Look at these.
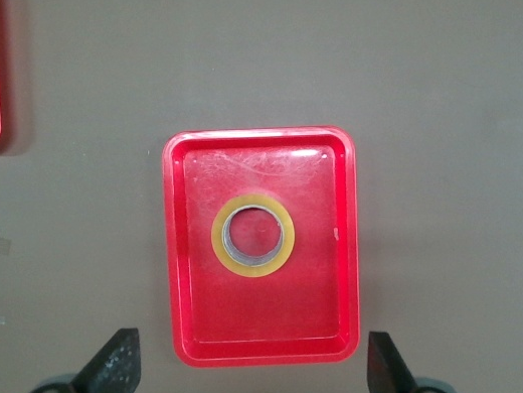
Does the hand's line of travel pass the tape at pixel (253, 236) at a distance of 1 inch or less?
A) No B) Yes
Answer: A) No
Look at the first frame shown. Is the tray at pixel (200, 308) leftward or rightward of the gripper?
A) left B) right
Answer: A) left
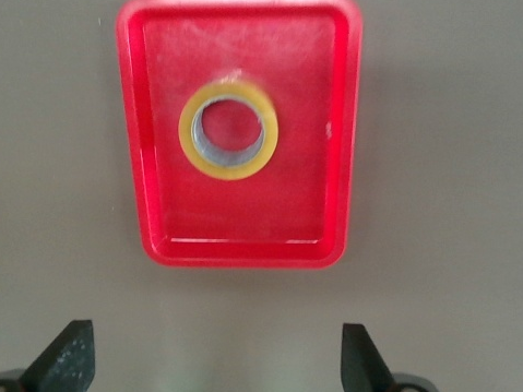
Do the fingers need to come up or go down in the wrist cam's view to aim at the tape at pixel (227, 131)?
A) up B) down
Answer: A) up
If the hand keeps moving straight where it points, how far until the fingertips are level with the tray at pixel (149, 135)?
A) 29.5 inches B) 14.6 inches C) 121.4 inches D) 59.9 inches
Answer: B) 14.6 inches
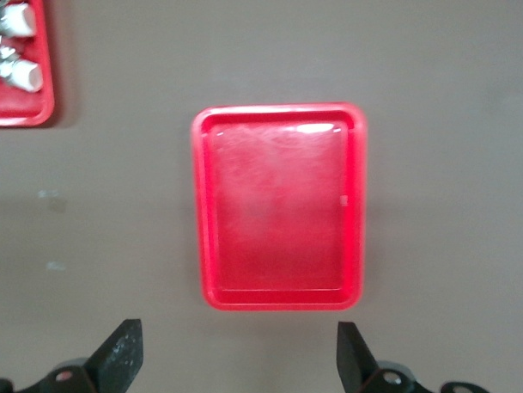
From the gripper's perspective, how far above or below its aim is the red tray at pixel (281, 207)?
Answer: 0.6 inches up.
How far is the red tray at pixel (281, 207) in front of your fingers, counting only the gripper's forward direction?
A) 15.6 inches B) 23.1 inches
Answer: A) 15.6 inches
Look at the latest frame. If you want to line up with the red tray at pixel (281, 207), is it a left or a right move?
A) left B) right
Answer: B) right
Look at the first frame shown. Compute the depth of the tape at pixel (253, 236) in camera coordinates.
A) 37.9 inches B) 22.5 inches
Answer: B) 22.5 inches
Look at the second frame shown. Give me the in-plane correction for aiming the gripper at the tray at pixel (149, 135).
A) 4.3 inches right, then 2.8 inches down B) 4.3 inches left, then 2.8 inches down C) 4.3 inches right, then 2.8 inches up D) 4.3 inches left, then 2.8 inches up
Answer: D) 4.3 inches left, then 2.8 inches up
